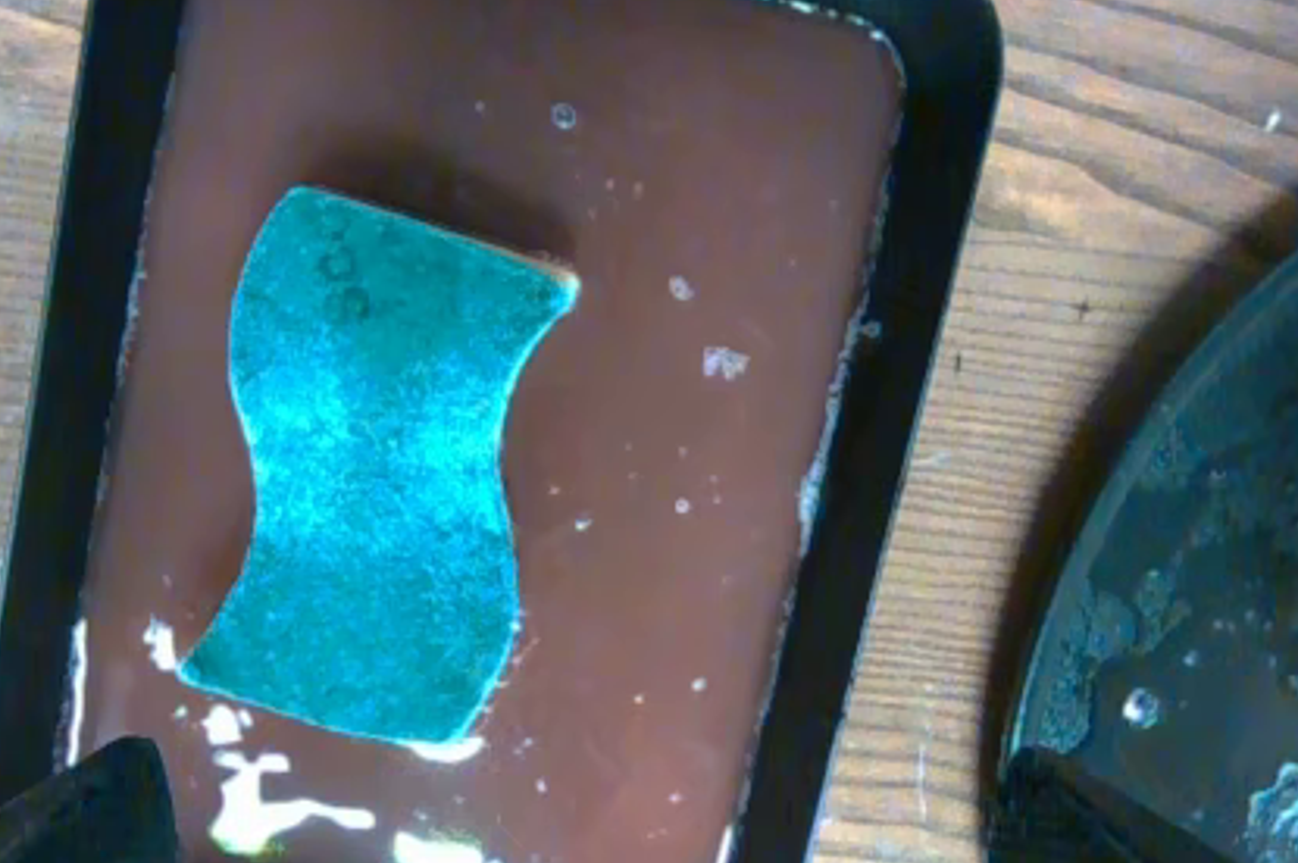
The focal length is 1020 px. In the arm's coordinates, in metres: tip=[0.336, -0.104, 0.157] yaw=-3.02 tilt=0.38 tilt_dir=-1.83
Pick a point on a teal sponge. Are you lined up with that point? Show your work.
Teal sponge: pixel (373, 470)
Where the gripper would land: (489, 528)
Error right in the image: about -0.026 m
Error up in the image: about 0.013 m
Image right, in the arm's axes = (cos(yaw), sin(yaw)) = (cos(-3.02), sin(-3.02)) = (-0.993, -0.121)
Image up, in the arm's axes = (-sin(yaw), cos(yaw)) = (0.121, -0.993)
Move = error right * image right + error up * image up = -0.026 * (-0.993, -0.121) + 0.013 * (0.121, -0.993) = (0.027, -0.010) m
Goal = tip + move = (0.336, -0.104) + (0.027, -0.010) = (0.363, -0.114) m
Length of the move = sqrt(0.027^2 + (-0.010)^2) = 0.029 m
Lined up (within 0.02 m)? 0.029 >= 0.02, so no
